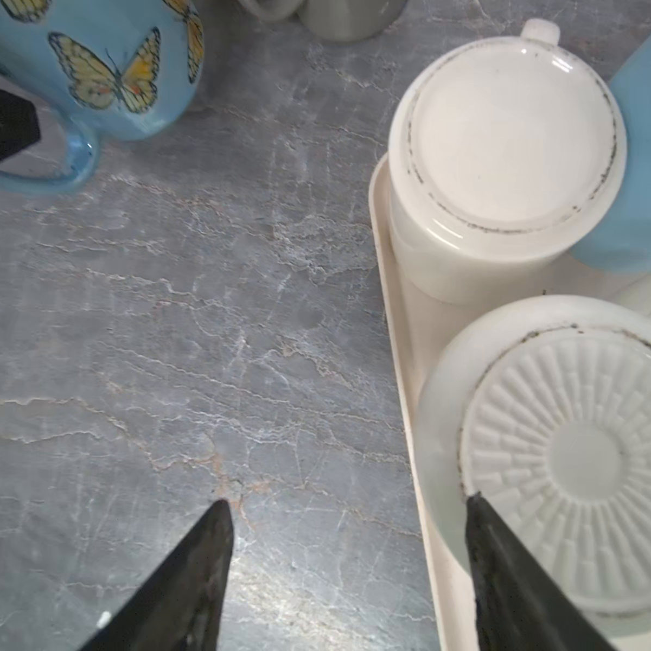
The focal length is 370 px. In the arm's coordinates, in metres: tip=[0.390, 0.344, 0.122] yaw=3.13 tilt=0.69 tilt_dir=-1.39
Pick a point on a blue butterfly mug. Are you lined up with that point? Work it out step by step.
Blue butterfly mug: at (112, 57)
Going straight down, the gripper lands at: (374, 462)
Gap right in the image ≈ -0.114 m
Gap up in the image ≈ 0.174 m
Image right, in the arm's axes = (cos(yaw), sin(yaw)) = (cos(3.13), sin(3.13)) = (-1.000, 0.012)
Image up, in the arm's axes = (-sin(yaw), cos(yaw)) = (-0.012, -1.000)
Move = gap right × image right + gap up × image up = -0.114 × (-1.000, 0.012) + 0.174 × (-0.012, -1.000) = (0.112, -0.175) m
New position = tip + move = (0.390, 0.344) + (0.112, -0.175) = (0.502, 0.169) m
Length of the move = √(0.112² + (-0.175)²) = 0.208 m
Lined up (within 0.02 m)? 0.208 ≥ 0.02, so no
